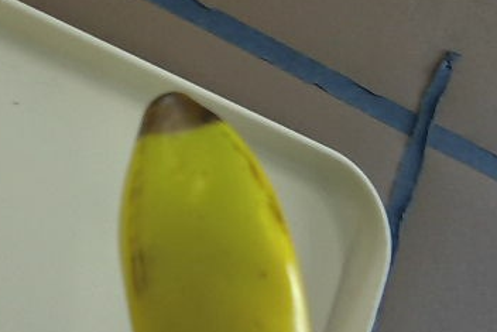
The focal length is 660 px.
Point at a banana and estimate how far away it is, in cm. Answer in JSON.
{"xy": [215, 291], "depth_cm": 10.5}
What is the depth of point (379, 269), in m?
0.239
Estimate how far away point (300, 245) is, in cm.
24.0
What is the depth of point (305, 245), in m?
0.241
